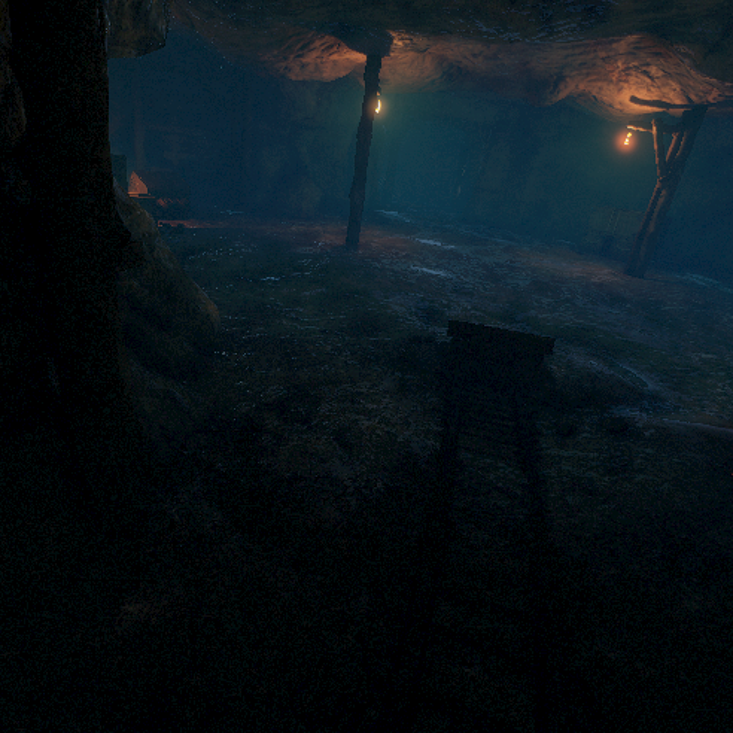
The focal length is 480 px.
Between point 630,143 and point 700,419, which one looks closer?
point 700,419

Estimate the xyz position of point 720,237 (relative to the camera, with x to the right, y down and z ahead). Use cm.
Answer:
(1313, -478, 1834)

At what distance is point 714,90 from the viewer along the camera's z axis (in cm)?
1166

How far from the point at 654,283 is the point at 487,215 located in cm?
1015

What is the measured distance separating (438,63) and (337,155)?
696 cm

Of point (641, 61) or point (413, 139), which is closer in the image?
point (641, 61)

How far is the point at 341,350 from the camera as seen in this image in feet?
20.7

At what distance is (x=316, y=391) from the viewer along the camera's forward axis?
17.0ft

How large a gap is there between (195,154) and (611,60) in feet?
41.7

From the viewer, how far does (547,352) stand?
546 centimetres

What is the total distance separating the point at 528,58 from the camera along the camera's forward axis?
13.2m

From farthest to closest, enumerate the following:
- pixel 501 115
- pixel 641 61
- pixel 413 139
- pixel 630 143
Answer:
pixel 413 139 > pixel 501 115 > pixel 630 143 > pixel 641 61

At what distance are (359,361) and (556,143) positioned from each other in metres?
20.2

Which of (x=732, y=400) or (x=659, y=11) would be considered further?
(x=659, y=11)

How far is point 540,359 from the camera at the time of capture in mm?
5512

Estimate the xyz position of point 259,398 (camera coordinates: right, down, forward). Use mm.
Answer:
(-1094, 329, 4828)

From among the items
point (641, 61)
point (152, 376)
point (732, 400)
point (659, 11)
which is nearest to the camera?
point (152, 376)

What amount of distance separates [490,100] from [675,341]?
15999 millimetres

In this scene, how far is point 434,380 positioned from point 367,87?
32.8 feet

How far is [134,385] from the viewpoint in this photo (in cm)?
389

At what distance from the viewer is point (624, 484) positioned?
422cm

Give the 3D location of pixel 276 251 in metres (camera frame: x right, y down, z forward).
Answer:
(-2.29, -2.91, 12.02)

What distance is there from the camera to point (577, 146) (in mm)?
21324
